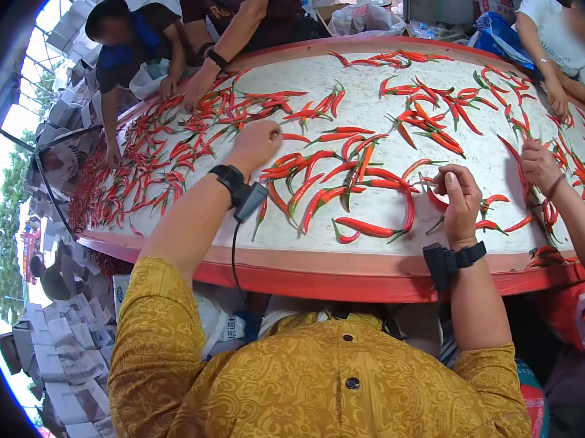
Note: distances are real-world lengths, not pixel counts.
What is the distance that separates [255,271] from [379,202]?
24.8 cm

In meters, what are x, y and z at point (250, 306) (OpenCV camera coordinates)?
(-0.144, 0.294, 0.711)

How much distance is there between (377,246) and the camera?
1.167 ft

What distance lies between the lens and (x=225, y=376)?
0.173 meters

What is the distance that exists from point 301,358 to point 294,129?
16.60 inches

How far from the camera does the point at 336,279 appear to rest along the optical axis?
13.66 inches

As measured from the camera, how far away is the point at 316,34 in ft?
2.057

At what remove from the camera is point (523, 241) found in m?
0.258

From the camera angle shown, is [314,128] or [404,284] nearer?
[404,284]

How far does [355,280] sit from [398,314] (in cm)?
17.3

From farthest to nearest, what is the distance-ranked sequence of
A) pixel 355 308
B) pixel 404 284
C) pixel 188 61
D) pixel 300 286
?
1. pixel 188 61
2. pixel 355 308
3. pixel 300 286
4. pixel 404 284

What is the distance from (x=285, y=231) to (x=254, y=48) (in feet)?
1.962

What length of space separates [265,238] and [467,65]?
27.48 inches

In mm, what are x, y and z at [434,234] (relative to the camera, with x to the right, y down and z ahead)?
(243, 25, 331)

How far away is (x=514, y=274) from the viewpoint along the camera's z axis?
24.3 cm

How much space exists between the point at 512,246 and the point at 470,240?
16.0cm

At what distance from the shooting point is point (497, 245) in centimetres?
28.2

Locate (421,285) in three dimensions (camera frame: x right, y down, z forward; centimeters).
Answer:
(20.2, 10.6, 30.2)

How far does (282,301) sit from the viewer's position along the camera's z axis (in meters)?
0.527

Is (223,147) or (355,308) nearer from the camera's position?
(355,308)

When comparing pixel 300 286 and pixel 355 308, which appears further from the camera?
pixel 355 308

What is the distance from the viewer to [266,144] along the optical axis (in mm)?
373

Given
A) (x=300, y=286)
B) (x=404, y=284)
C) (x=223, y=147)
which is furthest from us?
(x=223, y=147)
